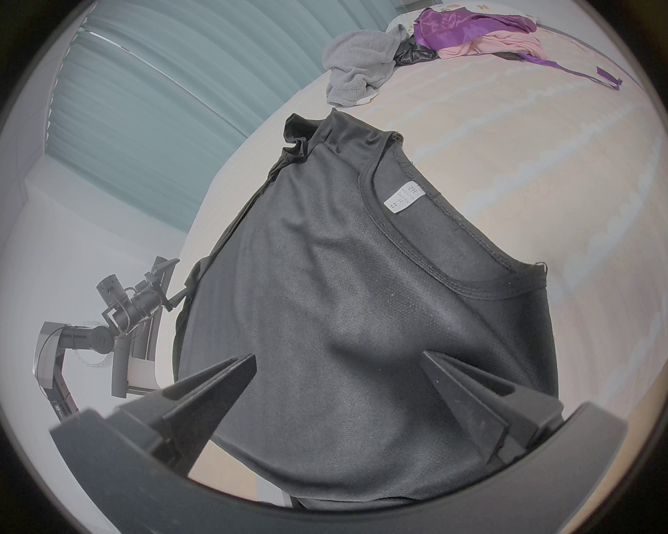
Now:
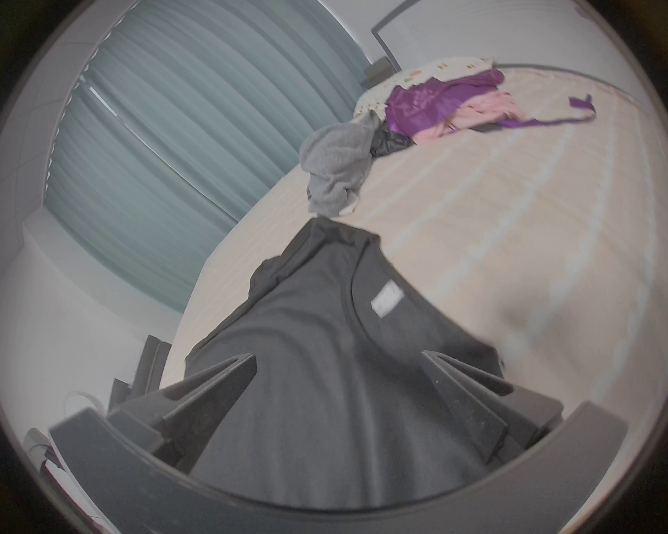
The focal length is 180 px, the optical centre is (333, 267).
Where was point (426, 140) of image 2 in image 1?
[450, 56]
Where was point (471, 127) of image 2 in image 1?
[494, 53]
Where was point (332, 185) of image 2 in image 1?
[352, 76]
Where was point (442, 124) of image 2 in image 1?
[467, 46]
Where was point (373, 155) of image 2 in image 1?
[397, 63]
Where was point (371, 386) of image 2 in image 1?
[368, 205]
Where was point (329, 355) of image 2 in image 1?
[333, 192]
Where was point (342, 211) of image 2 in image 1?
[360, 100]
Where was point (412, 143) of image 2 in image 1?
[437, 57]
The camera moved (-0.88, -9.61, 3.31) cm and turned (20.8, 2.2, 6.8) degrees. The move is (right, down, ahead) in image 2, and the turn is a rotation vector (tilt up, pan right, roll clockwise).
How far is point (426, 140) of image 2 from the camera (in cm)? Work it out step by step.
Same point in image 1: (450, 56)
Lens distortion: too large to triangulate
Depth ≈ 28.7 cm
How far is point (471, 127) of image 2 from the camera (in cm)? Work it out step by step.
Same point in image 1: (494, 53)
Lens distortion: too large to triangulate
Depth ≈ 22.3 cm
